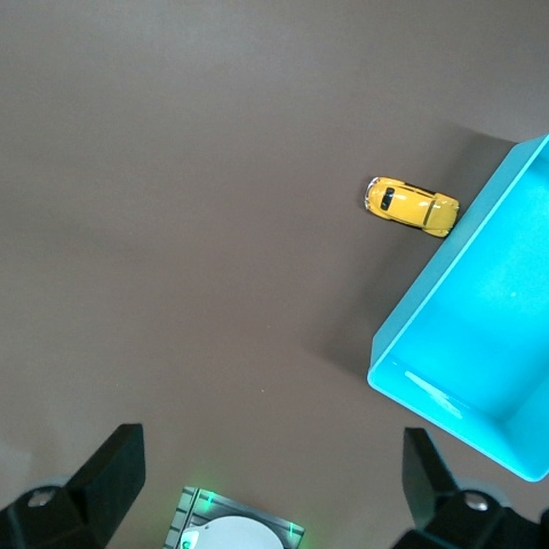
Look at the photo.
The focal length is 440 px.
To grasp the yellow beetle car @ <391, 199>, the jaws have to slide right.
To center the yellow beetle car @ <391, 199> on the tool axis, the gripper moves 4.4 inches to the right and 4.2 inches up.
